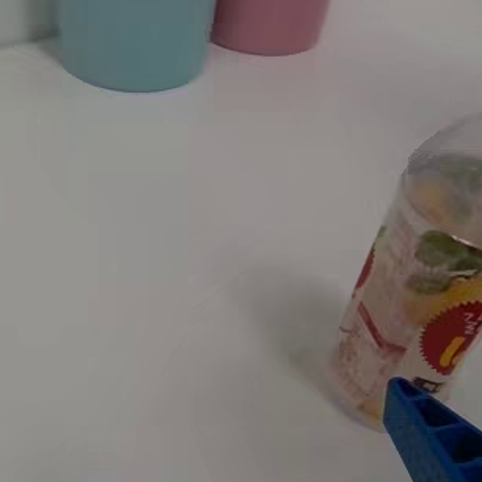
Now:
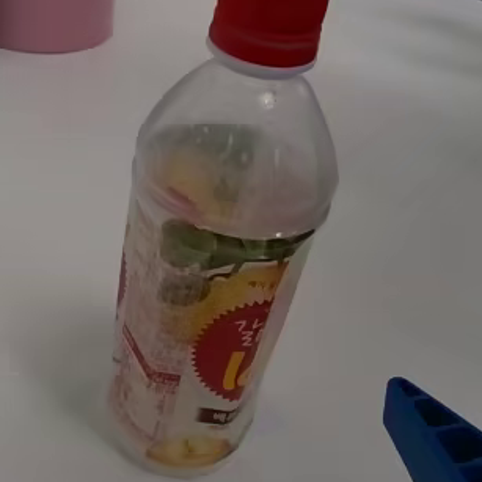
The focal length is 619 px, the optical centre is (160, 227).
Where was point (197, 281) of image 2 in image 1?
[441, 278]
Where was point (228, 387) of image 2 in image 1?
[443, 363]
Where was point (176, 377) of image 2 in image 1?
[402, 349]
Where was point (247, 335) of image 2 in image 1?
[471, 325]
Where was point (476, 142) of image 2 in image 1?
out of view
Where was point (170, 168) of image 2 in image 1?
[437, 193]
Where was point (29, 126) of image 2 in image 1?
[252, 123]
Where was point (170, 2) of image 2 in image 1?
[376, 8]
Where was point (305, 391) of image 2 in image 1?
out of view
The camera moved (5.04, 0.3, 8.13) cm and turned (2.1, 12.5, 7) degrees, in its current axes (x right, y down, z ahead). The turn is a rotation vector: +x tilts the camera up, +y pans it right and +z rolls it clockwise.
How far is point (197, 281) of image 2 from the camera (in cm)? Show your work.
Same point in image 1: (441, 278)
Lens distortion: small
Corrected for the turn = (441, 278) rotated by (-2.1, -12.5, -7) degrees = (296, 272)
Parallax in x = 296 - 197 = 99 px
Pixels from centre = 296 - 160 = 136 px
Depth = (focal length * move right - pixels from centre * move ahead) / parallax = (619 * 5.04 - 136 * 8.13) / 99 = (3119.76 - 1105.68) / 99 = 2014.08 / 99 = 20.3 cm
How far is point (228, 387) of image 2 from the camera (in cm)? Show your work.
Same point in image 1: (443, 363)
Lens distortion: small
Corrected for the turn = (443, 363) rotated by (-2.1, -12.5, -7) degrees = (309, 351)
Parallax in x = 309 - 228 = 81 px
Pixels from centre = 309 - 160 = 149 px
Depth = (focal length * move right - pixels from centre * move ahead) / parallax = (619 * 5.04 - 149 * 8.13) / 81 = (3119.76 - 1211.37) / 81 = 1908.39 / 81 = 23.6 cm
